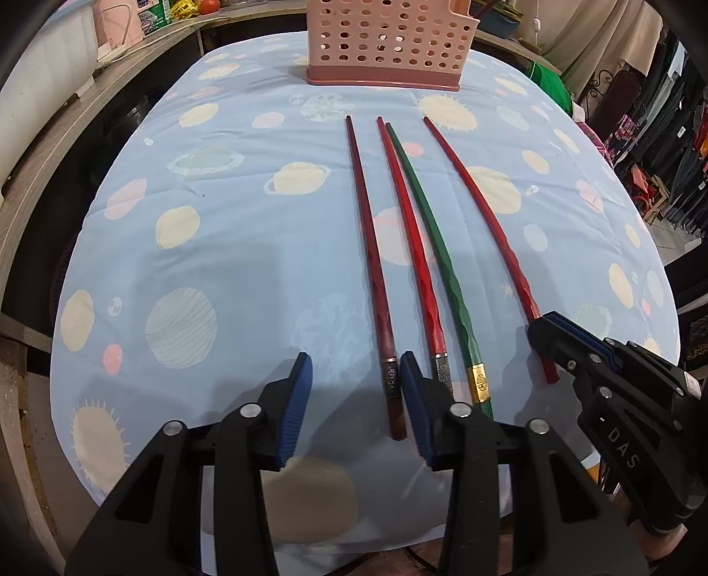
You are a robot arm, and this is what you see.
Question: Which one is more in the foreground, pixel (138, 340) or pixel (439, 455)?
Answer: Pixel (439, 455) is in front.

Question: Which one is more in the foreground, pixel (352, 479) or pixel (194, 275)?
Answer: Pixel (352, 479) is in front.

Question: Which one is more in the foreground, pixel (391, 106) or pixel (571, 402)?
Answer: Pixel (571, 402) is in front.

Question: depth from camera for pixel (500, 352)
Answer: Around 13.4 cm.

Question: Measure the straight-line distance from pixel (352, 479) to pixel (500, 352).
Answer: My estimate is 10.3 cm.

